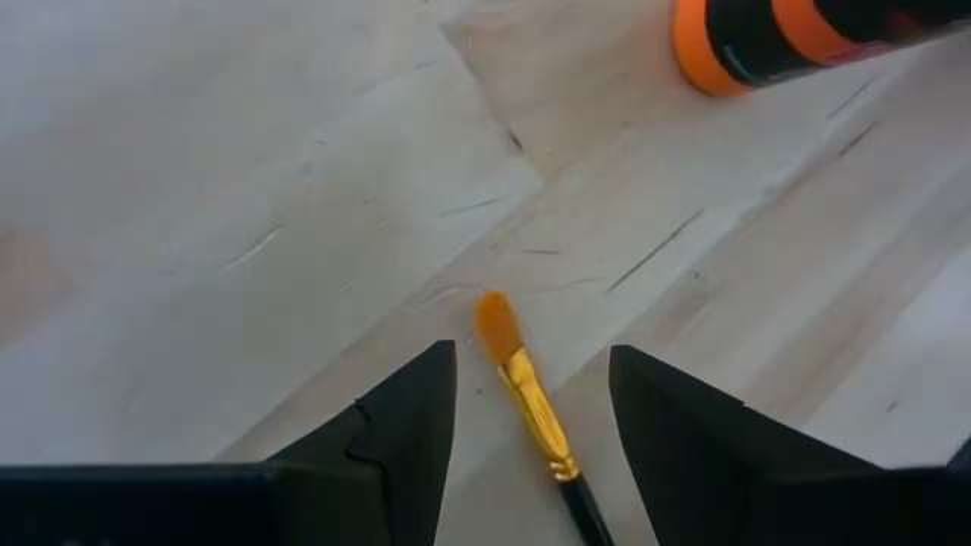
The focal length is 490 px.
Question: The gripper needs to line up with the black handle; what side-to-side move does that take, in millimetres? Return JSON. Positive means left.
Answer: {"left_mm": -13}

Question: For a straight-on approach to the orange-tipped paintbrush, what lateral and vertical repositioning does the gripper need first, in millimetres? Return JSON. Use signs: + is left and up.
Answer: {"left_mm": 8, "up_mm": 2}

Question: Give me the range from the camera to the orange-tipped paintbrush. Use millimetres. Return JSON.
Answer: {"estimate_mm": 123}

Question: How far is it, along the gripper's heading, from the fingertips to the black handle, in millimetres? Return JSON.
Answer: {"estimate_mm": 10}

